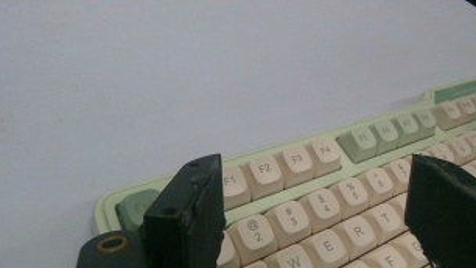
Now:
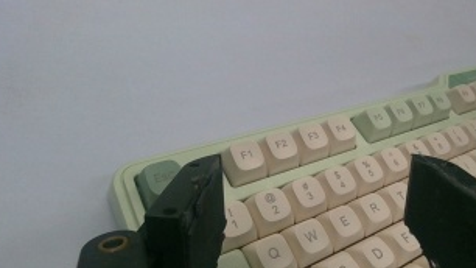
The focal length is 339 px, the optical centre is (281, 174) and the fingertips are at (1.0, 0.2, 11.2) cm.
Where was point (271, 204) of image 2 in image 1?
[254, 231]
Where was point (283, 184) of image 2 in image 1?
[266, 210]
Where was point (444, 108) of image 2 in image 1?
[429, 125]
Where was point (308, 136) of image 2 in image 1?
[292, 159]
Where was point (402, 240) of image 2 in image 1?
[386, 264]
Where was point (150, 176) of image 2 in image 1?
[130, 206]
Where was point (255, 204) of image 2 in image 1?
[238, 232]
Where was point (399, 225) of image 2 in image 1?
[383, 247]
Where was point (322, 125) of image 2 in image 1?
[306, 147]
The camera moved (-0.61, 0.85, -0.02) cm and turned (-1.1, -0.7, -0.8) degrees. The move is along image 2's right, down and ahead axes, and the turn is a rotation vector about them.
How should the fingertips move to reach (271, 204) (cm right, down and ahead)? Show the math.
In image 1: (254, 231)
Lens distortion: small
With the camera's turn undone = (254, 231) rotated by (1.1, 0.7, 0.8) degrees = (257, 224)
Disparity in y = 224 - 204 = 20 px
Pixels from centre = 224 - 174 = 50 px
Depth = (focal length * move down - pixels from centre * move ahead) / disparity = (339 * 0.85 - 50 * (-0.02)) / 20 = (288.15 - (-1)) / 20 = 289.15 / 20 = 14.5 cm
Right of the camera = (x - centre x) * depth / focal length = (271 - 281) * 14.5 / 339 = -0.4 cm
Down from the camera = (y - centre y) * depth / focal length = (204 - 174) * 14.5 / 339 = 1.3 cm
Offset = (right, down, depth) - fingertips = (-0.4, 1.3, 14.5) - (1.0, 0.2, 11.2) = (-1.4, 1.1, 3.3) cm
Would the fingertips close on that exact spot? no
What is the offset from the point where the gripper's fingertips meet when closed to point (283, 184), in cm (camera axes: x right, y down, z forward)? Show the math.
In image 1: (266, 210)
Lens distortion: small
With the camera's turn undone = (266, 210) rotated by (1.1, 0.7, 0.8) degrees = (270, 203)
Disparity in y = 203 - 184 = 19 px
Pixels from centre = 203 - 174 = 29 px
Depth = (focal length * move down - pixels from centre * move ahead) / disparity = (339 * 0.85 - 29 * (-0.02)) / 19 = (288.15 - (-0.58)) / 19 = 288.73 / 19 = 15.2 cm
Right of the camera = (x - centre x) * depth / focal length = (283 - 281) * 15.2 / 339 = 0.1 cm
Down from the camera = (y - centre y) * depth / focal length = (184 - 174) * 15.2 / 339 = 0.4 cm
Offset = (right, down, depth) - fingertips = (0.1, 0.4, 15.2) - (1.0, 0.2, 11.2) = (-0.9, 0.2, 4.0) cm
Would the fingertips close on that exact spot? no
